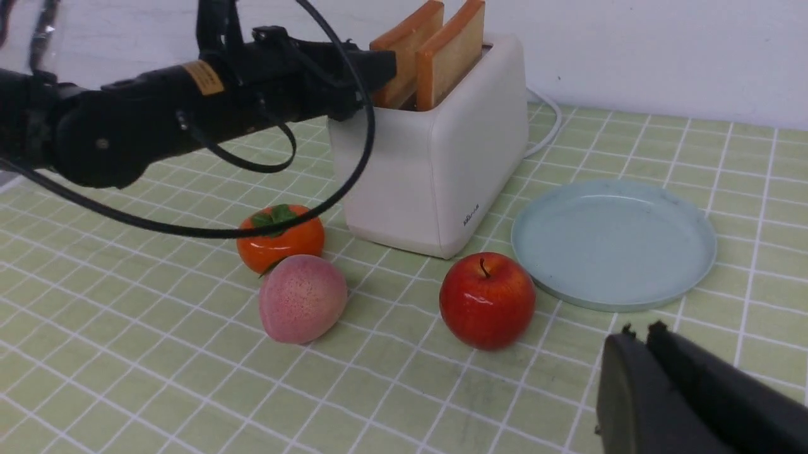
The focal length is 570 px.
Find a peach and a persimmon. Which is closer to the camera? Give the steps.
Peach: pixel (304, 287), depth ≈ 49.2 cm
Persimmon: pixel (265, 250), depth ≈ 57.0 cm
Depths: 49.2 < 57.0
Closer to the camera: peach
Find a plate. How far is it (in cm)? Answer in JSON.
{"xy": [615, 241], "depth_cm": 57.1}
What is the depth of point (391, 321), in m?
0.54
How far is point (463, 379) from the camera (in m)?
0.47
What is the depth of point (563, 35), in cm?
76.0
